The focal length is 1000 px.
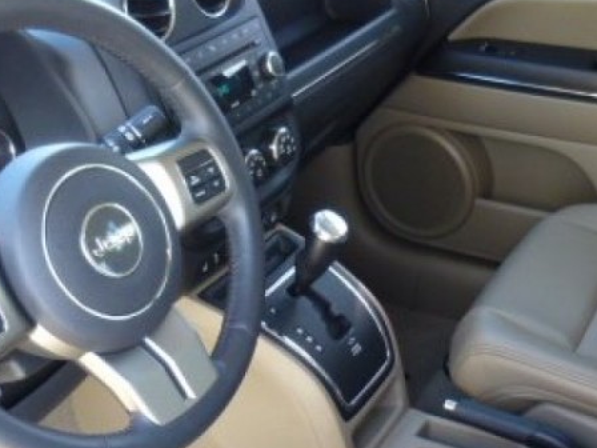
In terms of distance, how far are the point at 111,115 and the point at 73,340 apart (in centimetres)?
40

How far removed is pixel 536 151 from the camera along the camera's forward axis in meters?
2.09

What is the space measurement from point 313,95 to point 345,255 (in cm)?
67

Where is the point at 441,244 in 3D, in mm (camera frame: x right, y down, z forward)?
(321, 47, 2229)

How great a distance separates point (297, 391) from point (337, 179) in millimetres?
908

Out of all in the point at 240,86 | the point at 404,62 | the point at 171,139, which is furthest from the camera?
the point at 404,62

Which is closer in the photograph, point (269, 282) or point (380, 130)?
point (269, 282)

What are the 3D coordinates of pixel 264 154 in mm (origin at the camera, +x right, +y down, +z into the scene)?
(-52, -107, 1542)

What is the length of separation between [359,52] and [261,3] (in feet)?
0.81

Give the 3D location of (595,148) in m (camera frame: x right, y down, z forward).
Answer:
(0.60, -0.15, 2.01)

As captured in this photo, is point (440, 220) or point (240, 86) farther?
point (440, 220)

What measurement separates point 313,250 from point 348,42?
0.55 m

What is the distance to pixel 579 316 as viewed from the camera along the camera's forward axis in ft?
5.13

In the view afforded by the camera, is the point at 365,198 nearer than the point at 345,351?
No

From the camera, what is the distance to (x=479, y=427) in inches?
56.3

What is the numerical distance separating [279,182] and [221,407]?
0.63 metres

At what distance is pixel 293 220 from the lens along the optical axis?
231 centimetres

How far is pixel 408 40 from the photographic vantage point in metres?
2.03

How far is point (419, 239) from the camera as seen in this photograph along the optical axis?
2251 mm

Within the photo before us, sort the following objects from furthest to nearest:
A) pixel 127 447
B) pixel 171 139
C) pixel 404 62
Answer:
pixel 404 62
pixel 171 139
pixel 127 447

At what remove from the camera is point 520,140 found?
208 cm

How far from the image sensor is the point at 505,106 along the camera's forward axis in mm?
2069

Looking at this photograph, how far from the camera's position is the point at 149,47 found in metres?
1.07
